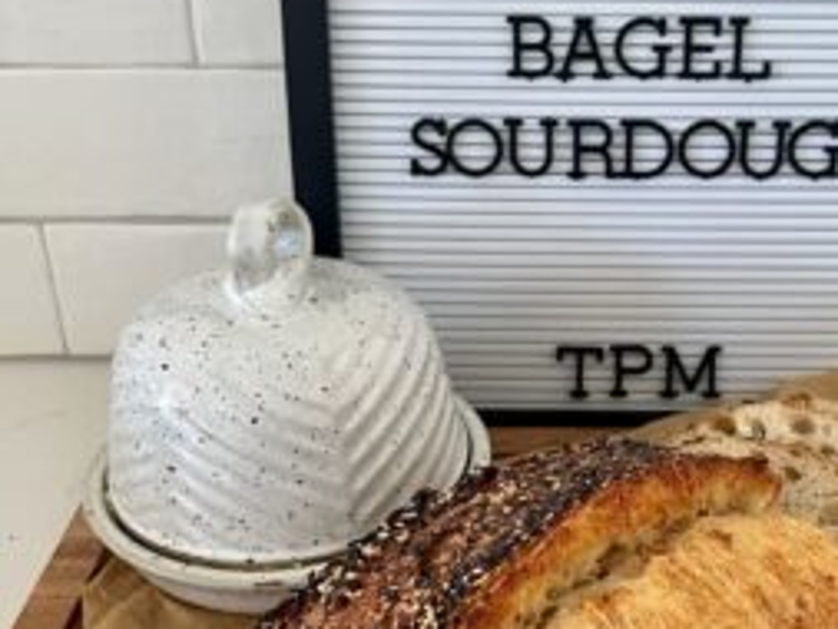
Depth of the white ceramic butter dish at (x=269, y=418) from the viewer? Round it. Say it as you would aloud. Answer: Thirty-one inches
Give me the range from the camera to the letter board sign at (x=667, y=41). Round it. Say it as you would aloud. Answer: Thirty-four inches
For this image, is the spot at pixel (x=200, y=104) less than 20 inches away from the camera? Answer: No
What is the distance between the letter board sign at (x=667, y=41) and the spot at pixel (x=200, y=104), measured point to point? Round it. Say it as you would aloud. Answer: Seven inches
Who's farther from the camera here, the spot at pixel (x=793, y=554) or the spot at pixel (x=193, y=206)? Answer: The spot at pixel (x=193, y=206)
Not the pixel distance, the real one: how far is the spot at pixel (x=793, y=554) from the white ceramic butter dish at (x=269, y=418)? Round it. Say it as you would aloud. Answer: Seven inches
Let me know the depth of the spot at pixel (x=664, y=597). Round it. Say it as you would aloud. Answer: Twenty-eight inches
